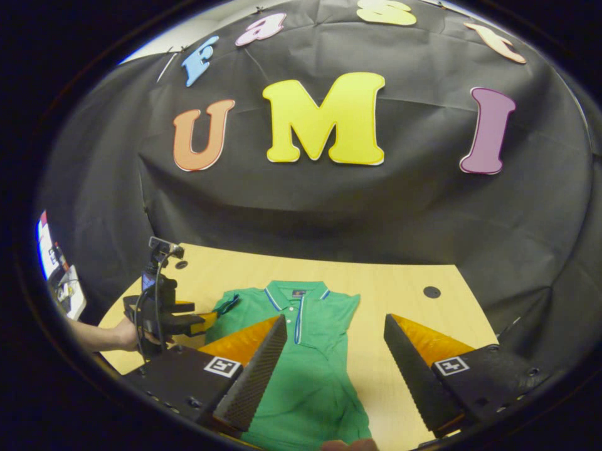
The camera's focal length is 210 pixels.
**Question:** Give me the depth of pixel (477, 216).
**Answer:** About 427 mm.

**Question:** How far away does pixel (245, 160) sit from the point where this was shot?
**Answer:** About 612 mm.

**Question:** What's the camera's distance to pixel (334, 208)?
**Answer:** About 591 mm.

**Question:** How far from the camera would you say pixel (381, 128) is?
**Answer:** About 428 mm.

